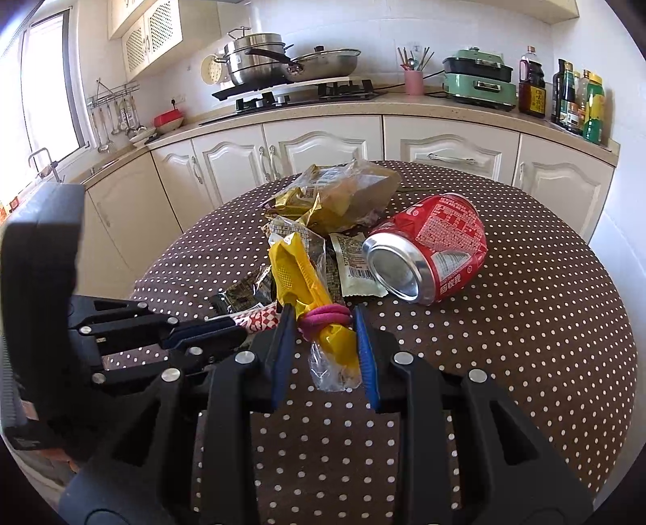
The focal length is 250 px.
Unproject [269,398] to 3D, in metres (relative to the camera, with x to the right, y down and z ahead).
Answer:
(-0.016, 0.043, 0.061)

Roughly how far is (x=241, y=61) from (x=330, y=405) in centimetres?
118.6

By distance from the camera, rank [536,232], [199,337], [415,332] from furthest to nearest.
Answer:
[536,232] → [415,332] → [199,337]

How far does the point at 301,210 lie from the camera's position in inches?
9.12

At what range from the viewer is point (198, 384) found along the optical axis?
6.5 cm

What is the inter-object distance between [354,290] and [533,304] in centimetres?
15.5

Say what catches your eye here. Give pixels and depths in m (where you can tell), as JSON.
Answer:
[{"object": "green cooker", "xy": [478, 76], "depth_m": 0.490}, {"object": "pink band", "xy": [323, 317]}, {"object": "pink utensil cup", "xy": [413, 81], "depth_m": 0.789}, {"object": "pale sachet", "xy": [357, 263]}, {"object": "crushed red can", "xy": [432, 246], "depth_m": 0.152}, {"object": "yellow wrapper", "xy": [298, 266], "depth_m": 0.122}]

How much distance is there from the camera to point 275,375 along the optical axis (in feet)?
0.232

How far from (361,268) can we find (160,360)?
18.2 centimetres

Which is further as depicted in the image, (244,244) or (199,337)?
(244,244)

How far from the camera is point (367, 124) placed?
630 millimetres

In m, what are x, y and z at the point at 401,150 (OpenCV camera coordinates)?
(0.218, -0.281, 0.639)

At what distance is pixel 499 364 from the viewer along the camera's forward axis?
0.395 ft

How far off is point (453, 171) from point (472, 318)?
0.938 ft

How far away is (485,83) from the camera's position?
0.488m

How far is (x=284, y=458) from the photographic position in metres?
0.098

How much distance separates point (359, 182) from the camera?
21.9 centimetres

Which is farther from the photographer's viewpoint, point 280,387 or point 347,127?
point 347,127
